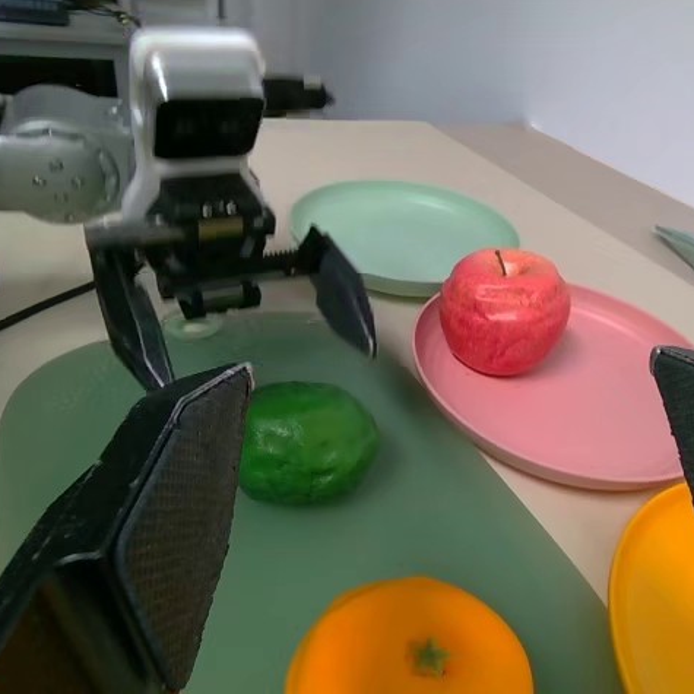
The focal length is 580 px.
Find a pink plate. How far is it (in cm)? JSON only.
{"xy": [580, 422], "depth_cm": 32.3}
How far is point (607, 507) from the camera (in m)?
0.280
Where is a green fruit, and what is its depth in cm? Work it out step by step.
Pixel: (310, 439)
Edge pixels: (303, 502), (318, 385)
Span in the image = √((318 - 303)² + (502 - 385)²) = 118 px
True span ≈ 4.9 cm
Distance from the camera = focal length × true span / span in the image = 580 × 4.9 / 118 = 24.1 cm
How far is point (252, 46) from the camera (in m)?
0.218
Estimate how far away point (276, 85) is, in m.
0.241
